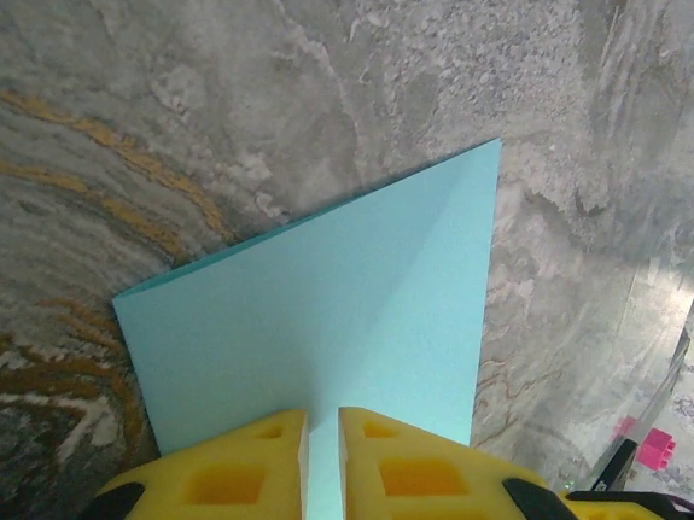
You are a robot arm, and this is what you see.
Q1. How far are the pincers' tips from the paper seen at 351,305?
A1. roughly 1.0 inches

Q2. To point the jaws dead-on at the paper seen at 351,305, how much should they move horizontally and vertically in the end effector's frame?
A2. right: 0.2 inches; up: 0.9 inches

